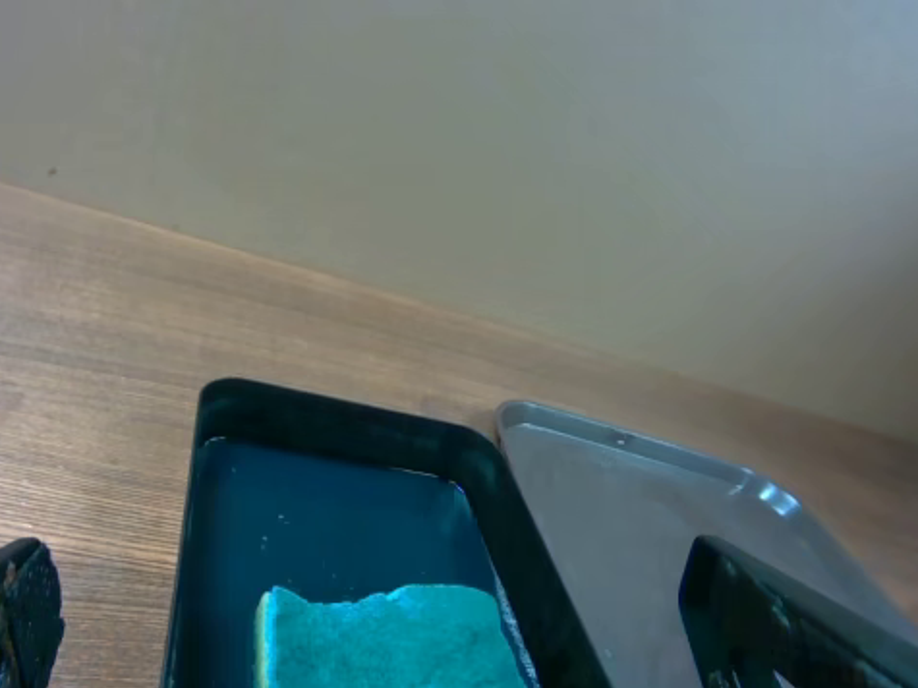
Input: Along the gripper's forward direction, how far do the fingertips have left to the green sponge?
Output: 108 millimetres
Input: Left or right of the claw is the green sponge?
Output: right
Input: I need to know whether the tray near [354, 501] is less than 500 millimetres from the hand's fingertips. True or false?
Output: true
Input: How far up or down in the gripper frame must the TCP shift to be aligned with the green sponge?
Output: down: 149 millimetres
